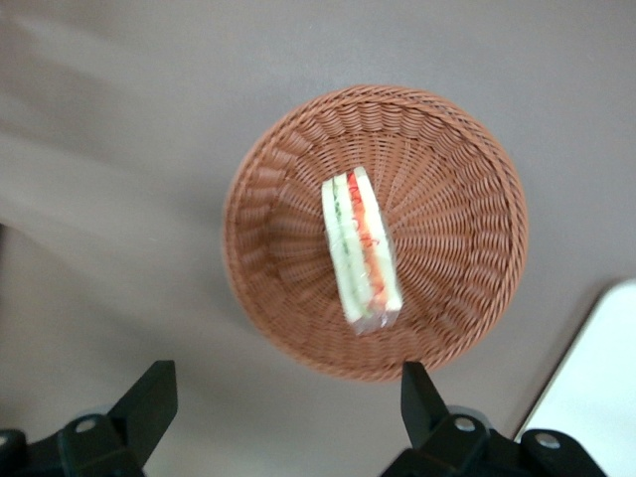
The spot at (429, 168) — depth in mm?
394

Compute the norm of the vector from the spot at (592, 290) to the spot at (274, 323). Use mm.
352

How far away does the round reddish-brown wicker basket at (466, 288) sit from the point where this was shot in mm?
409

